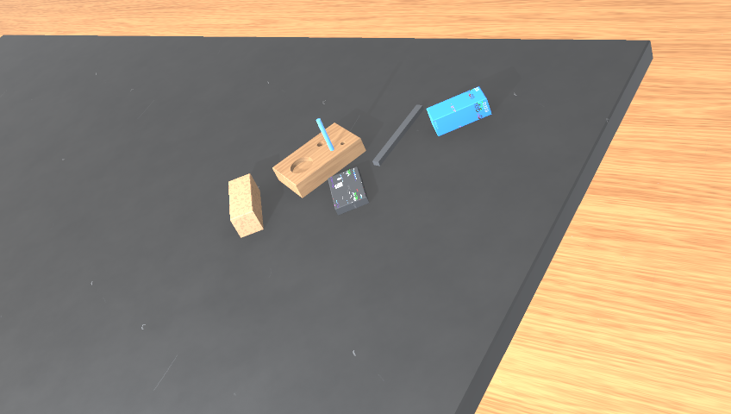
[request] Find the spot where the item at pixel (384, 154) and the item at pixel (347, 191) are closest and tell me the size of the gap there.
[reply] about 1.9 centimeters
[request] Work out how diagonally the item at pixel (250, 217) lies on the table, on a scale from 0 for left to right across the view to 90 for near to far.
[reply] about 81 deg
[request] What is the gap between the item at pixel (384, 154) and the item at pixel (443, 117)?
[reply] about 2.7 centimeters
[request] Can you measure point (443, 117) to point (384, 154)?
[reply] about 8.3 centimeters
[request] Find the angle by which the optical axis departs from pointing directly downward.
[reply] about 52 deg
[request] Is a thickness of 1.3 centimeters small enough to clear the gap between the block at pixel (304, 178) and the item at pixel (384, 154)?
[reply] yes
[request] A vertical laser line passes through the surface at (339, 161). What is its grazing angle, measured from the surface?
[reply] about 0 deg
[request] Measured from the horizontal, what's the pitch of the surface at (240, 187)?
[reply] about 0 deg
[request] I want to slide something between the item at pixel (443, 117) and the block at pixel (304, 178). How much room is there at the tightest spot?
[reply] about 8.6 centimeters
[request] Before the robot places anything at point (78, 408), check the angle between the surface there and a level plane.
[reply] about 0 deg
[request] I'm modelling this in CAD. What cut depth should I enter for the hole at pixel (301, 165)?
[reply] about 0.7 centimeters
